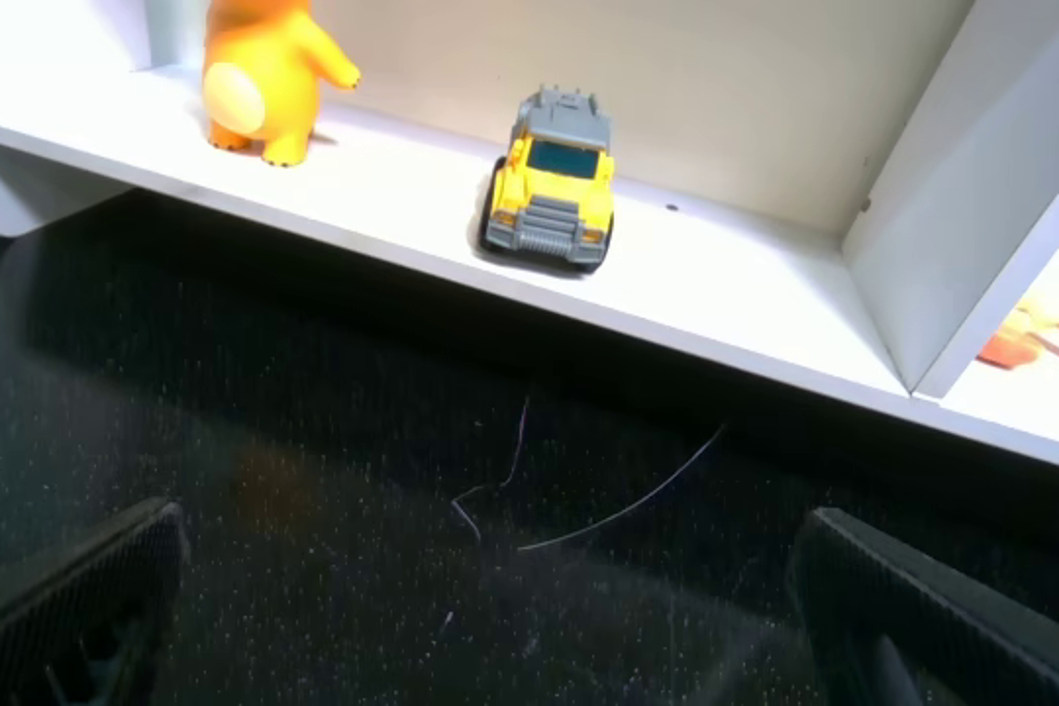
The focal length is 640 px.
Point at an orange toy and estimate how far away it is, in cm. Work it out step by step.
Pixel: (271, 48)
Endpoints: (204, 83), (357, 83)
Apparent size = 357 - 204 = 153 px
Physical size ~ 8.5 cm
Depth = focal length * physical size / apparent size = 640 * 8.5 / 153 = 35.6 cm
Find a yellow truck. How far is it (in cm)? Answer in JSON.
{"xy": [550, 197], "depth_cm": 28.7}
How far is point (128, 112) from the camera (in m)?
0.413
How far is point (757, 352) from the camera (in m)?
0.287
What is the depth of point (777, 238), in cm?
40.6
